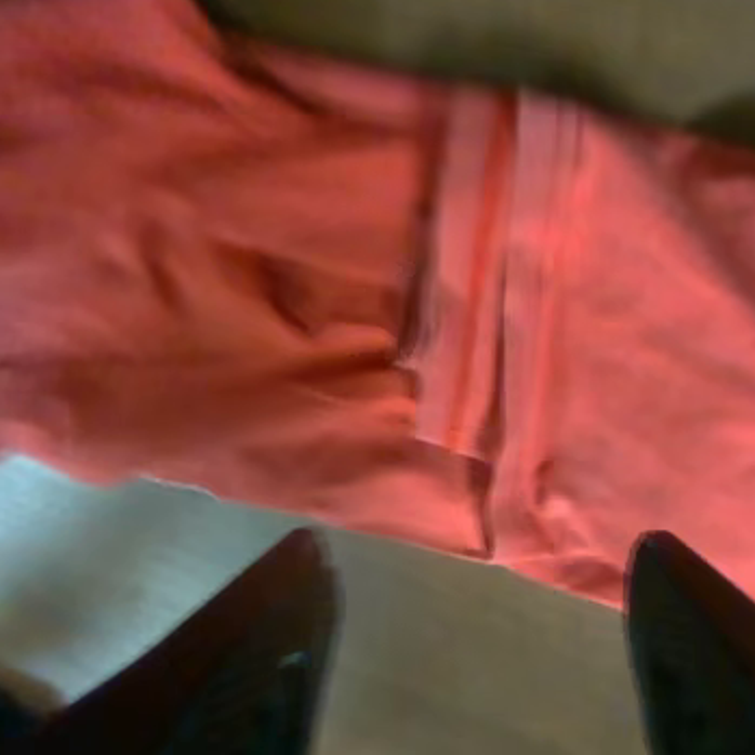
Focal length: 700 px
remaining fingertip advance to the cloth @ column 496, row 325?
136 millimeters
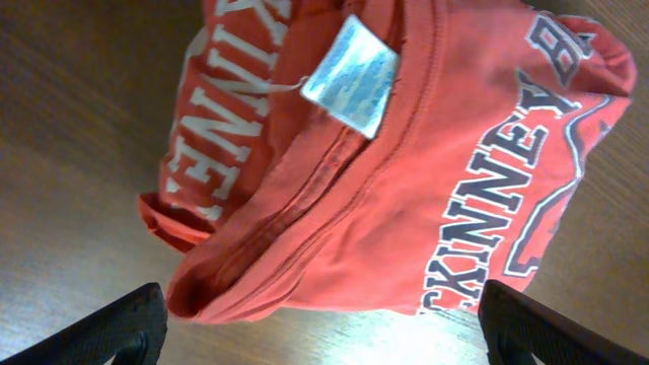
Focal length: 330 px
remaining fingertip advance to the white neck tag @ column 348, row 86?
57 millimeters
